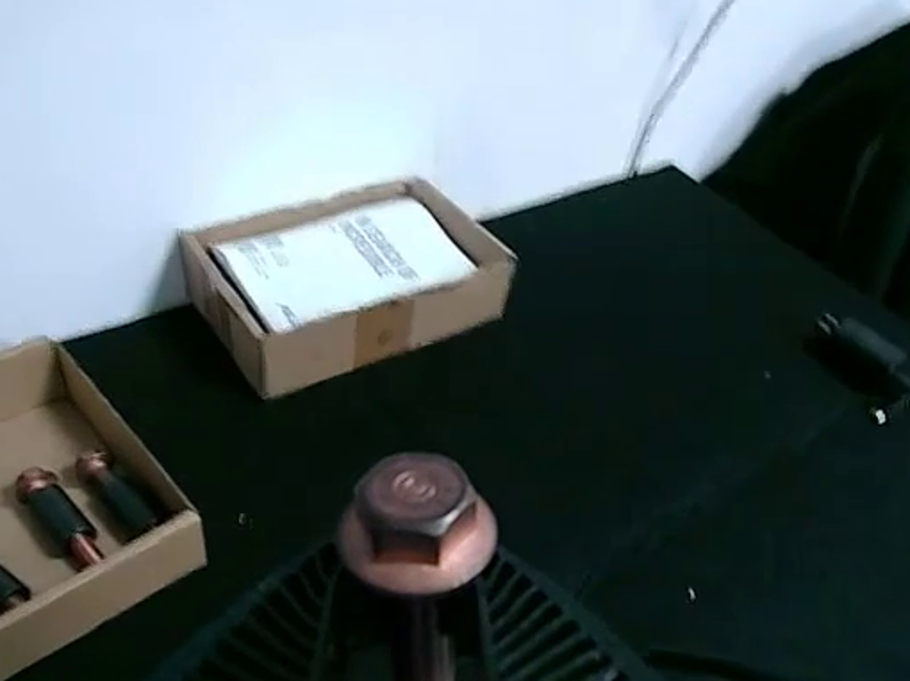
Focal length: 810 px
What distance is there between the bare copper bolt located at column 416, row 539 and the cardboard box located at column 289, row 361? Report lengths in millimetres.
356 millimetres
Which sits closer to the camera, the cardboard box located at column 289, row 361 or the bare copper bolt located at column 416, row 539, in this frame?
The bare copper bolt
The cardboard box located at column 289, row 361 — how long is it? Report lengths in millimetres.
187 millimetres
